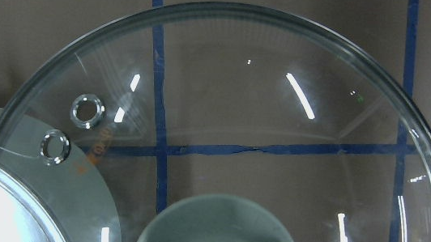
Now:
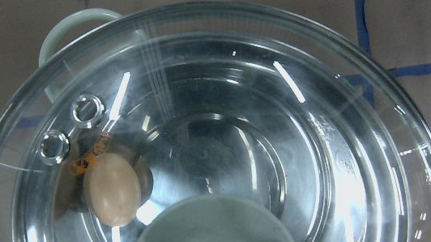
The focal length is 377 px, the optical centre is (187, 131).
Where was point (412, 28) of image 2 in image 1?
[204, 111]
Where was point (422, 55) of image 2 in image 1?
[211, 137]
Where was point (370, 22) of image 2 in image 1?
[165, 101]
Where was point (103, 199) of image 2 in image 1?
out of view
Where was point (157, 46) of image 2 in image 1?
out of view
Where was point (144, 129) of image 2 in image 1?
out of view
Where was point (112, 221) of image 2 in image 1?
out of view
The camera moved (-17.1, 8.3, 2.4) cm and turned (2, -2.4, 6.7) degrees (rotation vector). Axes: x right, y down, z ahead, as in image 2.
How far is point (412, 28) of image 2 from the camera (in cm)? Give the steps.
Same point in image 1: (204, 111)
Lens distortion: small
Corrected for the turn = (204, 111) rotated by (-2, 2.4, -6.7) degrees = (218, 121)
Parallax in x = 218 - 412 = -194 px
Pixels from centre = 218 - 187 = 31 px
Depth = (focal length * move right - pixels from centre * move ahead) / parallax = (377 * (-17.1) - 31 * 2.4) / (-194) = (-6446.7 - 74.4) / (-194) = -6521.1 / (-194) = 33.6 cm
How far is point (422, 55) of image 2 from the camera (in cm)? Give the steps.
Same point in image 1: (211, 137)
Lens distortion: small
Corrected for the turn = (211, 137) rotated by (-2, 2.4, -6.7) degrees = (228, 146)
Parallax in x = 228 - 422 = -194 px
Pixels from centre = 228 - 187 = 41 px
Depth = (focal length * move right - pixels from centre * move ahead) / parallax = (377 * (-17.1) - 41 * 2.4) / (-194) = (-6446.7 - 98.4) / (-194) = -6545.1 / (-194) = 33.7 cm
